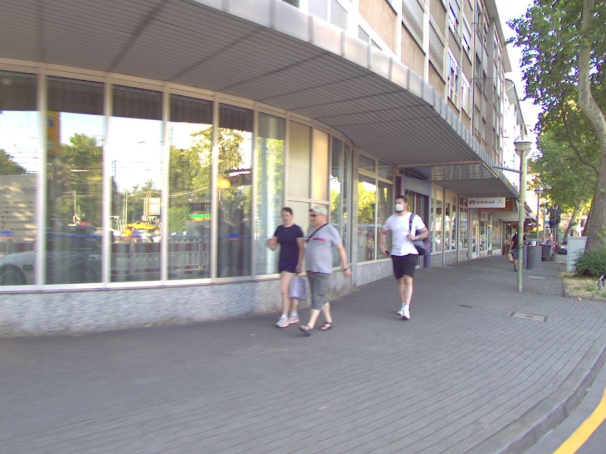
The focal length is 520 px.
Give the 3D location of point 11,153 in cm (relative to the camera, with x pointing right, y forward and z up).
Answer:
(-344, 599, 83)

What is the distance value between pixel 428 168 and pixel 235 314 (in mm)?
9936

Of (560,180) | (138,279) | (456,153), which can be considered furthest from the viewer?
(560,180)

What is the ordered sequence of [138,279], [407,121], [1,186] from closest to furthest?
[1,186] < [138,279] < [407,121]

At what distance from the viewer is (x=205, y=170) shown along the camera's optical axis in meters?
7.34

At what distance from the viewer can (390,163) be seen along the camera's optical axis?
14.9 metres

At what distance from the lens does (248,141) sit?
25.4 ft

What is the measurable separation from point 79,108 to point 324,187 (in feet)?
13.9

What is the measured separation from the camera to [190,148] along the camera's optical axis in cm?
723

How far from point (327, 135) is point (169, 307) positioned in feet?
14.0

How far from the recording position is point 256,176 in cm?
759

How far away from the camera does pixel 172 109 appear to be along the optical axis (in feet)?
23.2

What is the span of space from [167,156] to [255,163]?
157 centimetres

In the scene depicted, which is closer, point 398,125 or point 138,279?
point 138,279

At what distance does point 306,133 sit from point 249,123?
1.24m

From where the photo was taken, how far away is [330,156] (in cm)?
923

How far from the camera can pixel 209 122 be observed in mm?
7350

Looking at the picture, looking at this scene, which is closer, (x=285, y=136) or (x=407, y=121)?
(x=285, y=136)

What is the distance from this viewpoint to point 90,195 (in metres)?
6.37

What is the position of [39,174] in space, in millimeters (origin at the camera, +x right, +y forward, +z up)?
(-3022, 5840, 582)

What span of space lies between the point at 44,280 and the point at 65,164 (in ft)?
4.51

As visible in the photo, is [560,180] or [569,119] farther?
[560,180]

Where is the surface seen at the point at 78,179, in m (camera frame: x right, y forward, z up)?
(-2.79, 6.36, 0.57)
